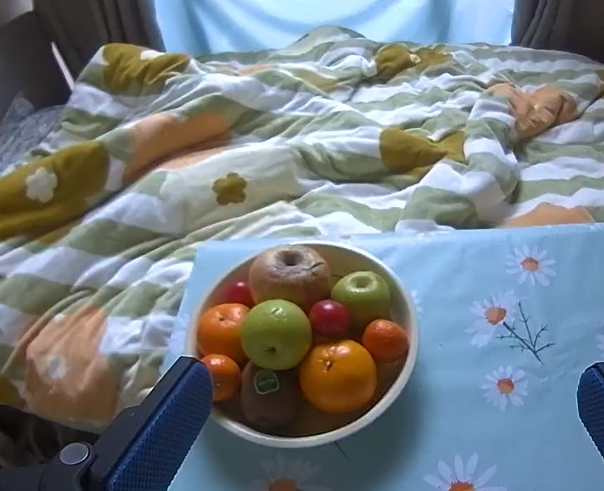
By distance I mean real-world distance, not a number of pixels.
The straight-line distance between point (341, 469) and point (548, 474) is 6.2 inches.
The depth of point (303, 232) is 27.0 inches.
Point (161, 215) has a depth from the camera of 31.3 inches.
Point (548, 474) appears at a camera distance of 10.0 inches.
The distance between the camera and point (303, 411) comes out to 12.6 inches.
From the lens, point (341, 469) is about 11.7 inches away.
